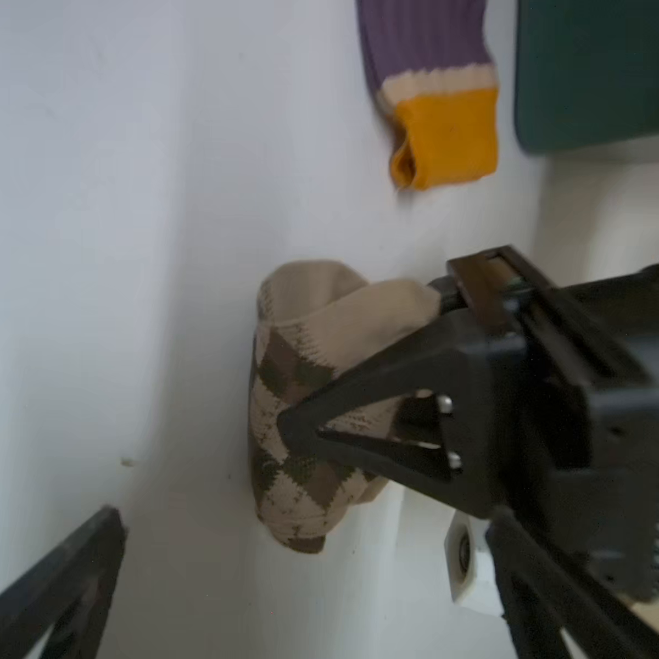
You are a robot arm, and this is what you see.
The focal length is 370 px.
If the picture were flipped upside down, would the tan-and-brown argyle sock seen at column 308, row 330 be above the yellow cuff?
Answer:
yes
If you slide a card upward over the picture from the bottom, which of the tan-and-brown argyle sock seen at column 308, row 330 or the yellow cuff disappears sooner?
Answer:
the tan-and-brown argyle sock
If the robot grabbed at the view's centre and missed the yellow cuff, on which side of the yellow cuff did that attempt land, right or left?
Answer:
left
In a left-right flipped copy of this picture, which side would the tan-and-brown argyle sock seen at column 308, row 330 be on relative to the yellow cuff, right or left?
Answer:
right
